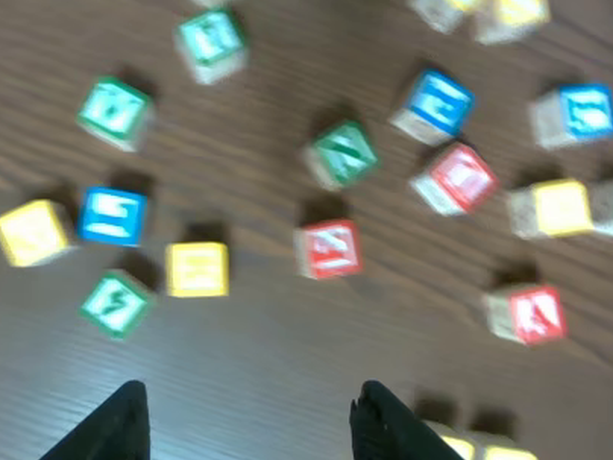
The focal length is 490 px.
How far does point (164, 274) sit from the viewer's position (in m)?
0.303

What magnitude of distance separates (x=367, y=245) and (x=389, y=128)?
79mm

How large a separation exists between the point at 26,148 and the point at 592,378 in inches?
15.79

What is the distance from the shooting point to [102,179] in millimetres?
299

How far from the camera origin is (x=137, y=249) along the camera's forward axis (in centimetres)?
30.1

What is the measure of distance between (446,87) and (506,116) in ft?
0.211

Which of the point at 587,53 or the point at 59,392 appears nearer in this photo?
the point at 59,392

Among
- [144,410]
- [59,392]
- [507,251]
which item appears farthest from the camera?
[507,251]

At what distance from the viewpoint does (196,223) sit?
308mm

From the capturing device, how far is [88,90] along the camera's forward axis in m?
0.300

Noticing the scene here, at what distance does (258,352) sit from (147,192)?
0.124 metres

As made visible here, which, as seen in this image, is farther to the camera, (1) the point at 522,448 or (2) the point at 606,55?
(2) the point at 606,55

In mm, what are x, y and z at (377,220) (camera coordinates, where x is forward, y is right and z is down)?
(330, 45, -6)

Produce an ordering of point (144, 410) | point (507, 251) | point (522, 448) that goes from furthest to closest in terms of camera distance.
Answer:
point (507, 251), point (522, 448), point (144, 410)

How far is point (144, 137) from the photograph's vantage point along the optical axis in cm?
30.5

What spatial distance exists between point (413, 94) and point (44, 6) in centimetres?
24.0

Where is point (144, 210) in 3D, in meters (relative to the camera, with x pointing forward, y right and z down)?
(0.302, -0.102, -0.013)

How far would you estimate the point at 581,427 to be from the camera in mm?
349

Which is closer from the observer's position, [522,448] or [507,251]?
[522,448]

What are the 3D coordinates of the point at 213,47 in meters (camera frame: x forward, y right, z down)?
(0.286, -0.055, -0.107)

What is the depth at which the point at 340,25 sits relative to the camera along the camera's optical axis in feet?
1.093

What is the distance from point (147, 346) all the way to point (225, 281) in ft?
0.229

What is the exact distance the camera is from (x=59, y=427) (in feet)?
0.939
